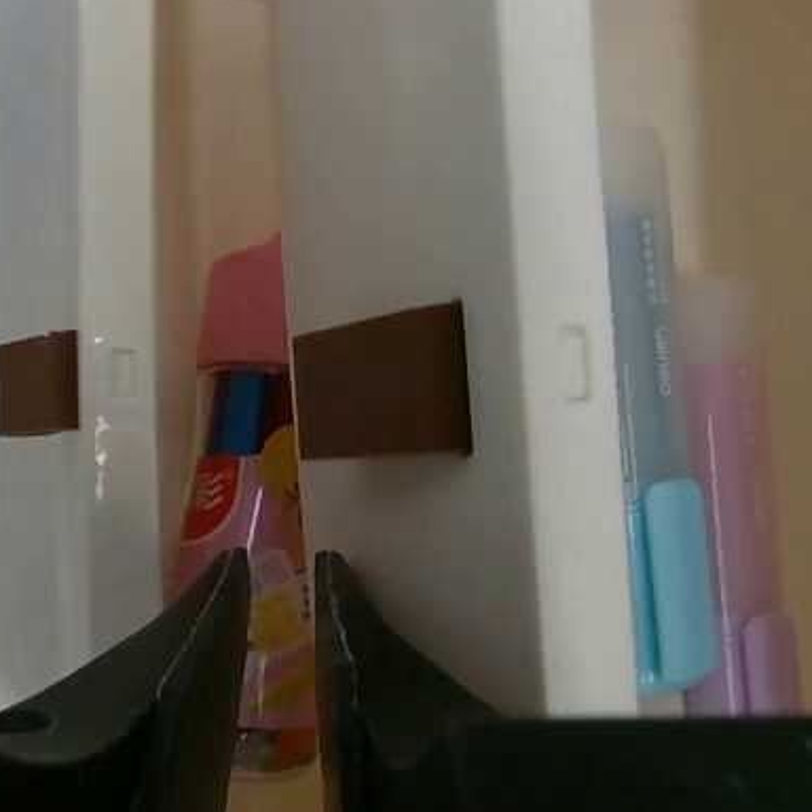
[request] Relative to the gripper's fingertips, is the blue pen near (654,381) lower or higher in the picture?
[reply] Higher.
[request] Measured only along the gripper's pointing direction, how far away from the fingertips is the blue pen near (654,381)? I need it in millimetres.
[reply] Approximately 41 mm.
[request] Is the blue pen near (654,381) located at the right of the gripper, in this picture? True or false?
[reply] True.
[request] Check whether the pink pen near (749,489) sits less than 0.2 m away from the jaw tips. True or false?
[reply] True.
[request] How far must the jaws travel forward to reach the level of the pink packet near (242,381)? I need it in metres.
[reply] Approximately 0.057 m.
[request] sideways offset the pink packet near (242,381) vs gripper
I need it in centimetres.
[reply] 1.1 cm to the left.
